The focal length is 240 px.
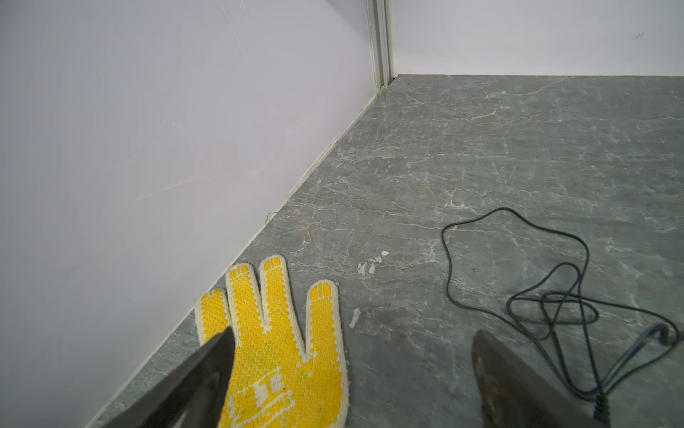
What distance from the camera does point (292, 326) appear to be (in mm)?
224

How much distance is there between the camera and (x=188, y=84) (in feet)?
0.837

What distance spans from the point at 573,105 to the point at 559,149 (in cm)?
10.2

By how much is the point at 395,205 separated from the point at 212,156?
23.1 cm

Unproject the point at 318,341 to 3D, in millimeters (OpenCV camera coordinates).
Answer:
(-24, 107, 209)

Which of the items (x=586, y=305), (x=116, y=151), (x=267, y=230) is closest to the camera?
(x=586, y=305)

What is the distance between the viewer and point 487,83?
42.8 cm

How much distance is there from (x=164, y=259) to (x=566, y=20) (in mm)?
639

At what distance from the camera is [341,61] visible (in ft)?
1.471

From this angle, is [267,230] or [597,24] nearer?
[267,230]

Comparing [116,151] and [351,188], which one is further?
[351,188]

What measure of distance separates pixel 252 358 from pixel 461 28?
56.9 cm

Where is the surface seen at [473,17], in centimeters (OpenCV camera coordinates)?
(22.2, -31.5, 42.1)

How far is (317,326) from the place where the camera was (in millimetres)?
219

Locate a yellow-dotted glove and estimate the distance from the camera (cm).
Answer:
(281, 352), 21.1 cm

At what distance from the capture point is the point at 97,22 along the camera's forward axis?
19.1 centimetres

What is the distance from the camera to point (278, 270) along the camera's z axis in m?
0.267

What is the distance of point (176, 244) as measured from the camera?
0.283m
